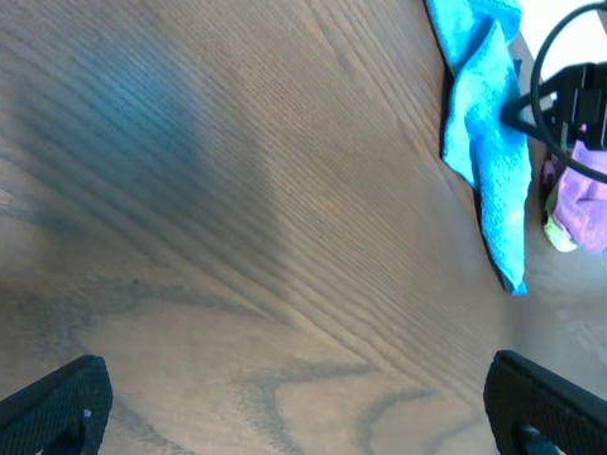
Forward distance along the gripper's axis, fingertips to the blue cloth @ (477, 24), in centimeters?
roughly 37.4 cm
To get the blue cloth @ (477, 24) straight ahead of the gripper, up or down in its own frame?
up
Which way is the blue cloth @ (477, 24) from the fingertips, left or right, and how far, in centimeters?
right 18.2 cm
